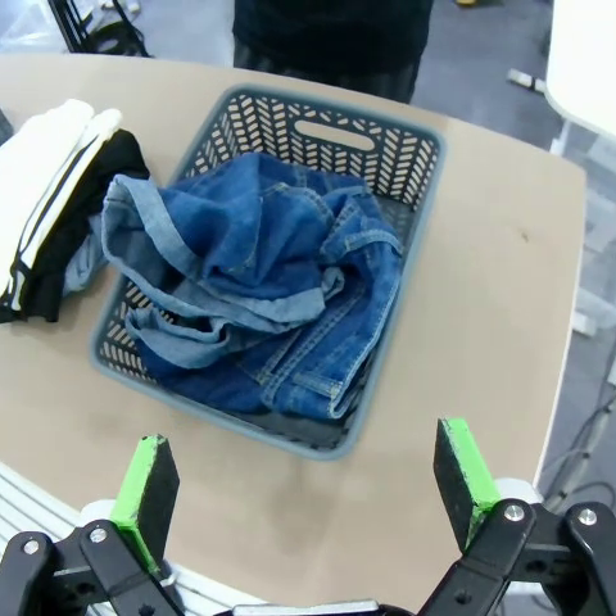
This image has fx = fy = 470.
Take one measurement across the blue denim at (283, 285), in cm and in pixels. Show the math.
Physical span ≈ 20.6 cm
Edge pixels: (123, 273), (395, 294)
Span in the image = √((395 − 123)² + (294 − 273)²) = 273 px
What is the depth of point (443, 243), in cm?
49.7
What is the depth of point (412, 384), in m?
0.453
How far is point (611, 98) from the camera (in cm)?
58.5
